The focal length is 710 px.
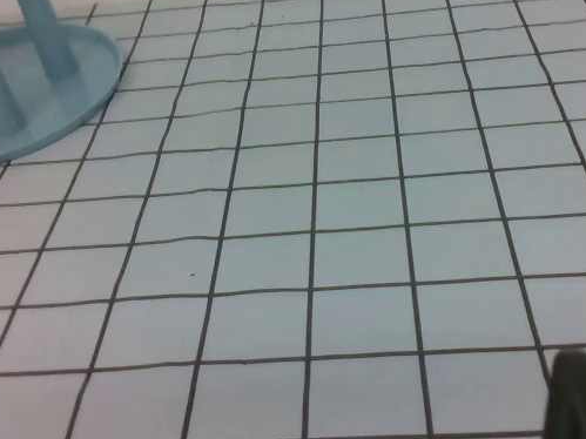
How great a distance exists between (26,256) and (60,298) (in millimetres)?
37

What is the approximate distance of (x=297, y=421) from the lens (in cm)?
26.4

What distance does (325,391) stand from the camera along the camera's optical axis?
0.272m

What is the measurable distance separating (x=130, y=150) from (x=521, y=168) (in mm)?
209

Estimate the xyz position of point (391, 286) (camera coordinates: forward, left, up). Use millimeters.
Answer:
(305, -43, -29)

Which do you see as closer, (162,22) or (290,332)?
(290,332)

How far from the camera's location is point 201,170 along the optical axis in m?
0.378

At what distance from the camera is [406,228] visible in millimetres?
330

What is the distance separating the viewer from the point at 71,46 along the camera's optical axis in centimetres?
48.4

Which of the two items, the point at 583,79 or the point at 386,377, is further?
the point at 583,79

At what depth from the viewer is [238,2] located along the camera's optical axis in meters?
0.514

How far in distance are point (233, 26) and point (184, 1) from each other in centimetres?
5.7

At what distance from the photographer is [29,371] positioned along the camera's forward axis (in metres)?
0.295

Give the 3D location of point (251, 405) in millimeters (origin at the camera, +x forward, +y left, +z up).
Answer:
(271, 15, -71)

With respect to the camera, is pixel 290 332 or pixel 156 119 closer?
pixel 290 332

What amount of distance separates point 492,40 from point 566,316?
218mm

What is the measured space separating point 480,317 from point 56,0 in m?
0.408

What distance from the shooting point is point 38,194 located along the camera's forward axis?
37.8 cm

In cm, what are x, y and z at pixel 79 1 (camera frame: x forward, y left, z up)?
(53.6, 16.0, 16.4)

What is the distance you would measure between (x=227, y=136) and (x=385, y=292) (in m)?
0.144

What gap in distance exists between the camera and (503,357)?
0.899ft
